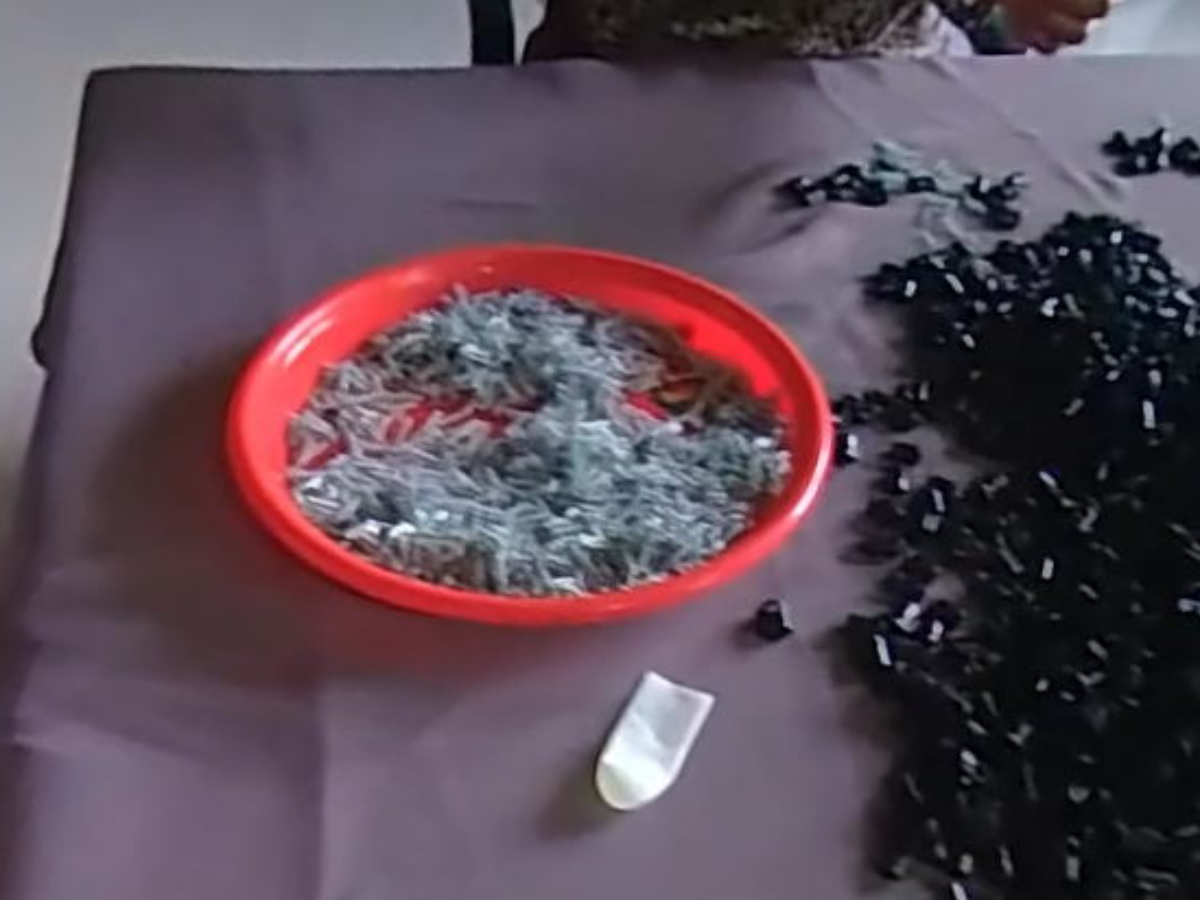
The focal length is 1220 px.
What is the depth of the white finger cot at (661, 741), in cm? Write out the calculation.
Edges: (678, 683), (616, 810)
Real size ~ 4.9 cm
Size in pixels = sqrt((678 - 616)**2 + (810 - 683)**2) = 141 px
Distance from the camera = focal length * real size / size in pixels = 1220 * 4.9 / 141 = 42.4 cm
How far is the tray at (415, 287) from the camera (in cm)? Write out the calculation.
Edges: (225, 434), (831, 434)
Real size ~ 26.1 cm
Size in pixels = 831 - 225 = 606 px
Distance from the camera = focal length * real size / size in pixels = 1220 * 26.1 / 606 = 52.5 cm
